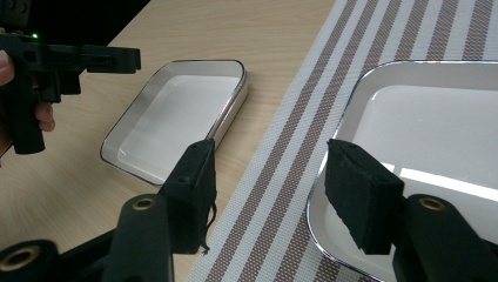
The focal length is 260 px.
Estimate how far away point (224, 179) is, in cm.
22.4
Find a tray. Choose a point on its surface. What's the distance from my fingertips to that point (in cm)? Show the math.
Where the fingertips would meet: at (268, 155), depth: about 11.2 cm
Tray: at (182, 111), depth: about 30.1 cm
Forward = object depth - fingertip depth = 30.1 - 11.2 = 18.9 cm
Right of the fingertips: about -8.6 cm
Down from the fingertips: about -4.1 cm
Distance = sqrt(forward^2 + right^2 + down^2) = sqrt(18.9^2 + (-8.6)^2 + (-4.1)^2) = 21.2 cm
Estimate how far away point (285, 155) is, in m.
0.210
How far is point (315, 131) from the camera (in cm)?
21.1
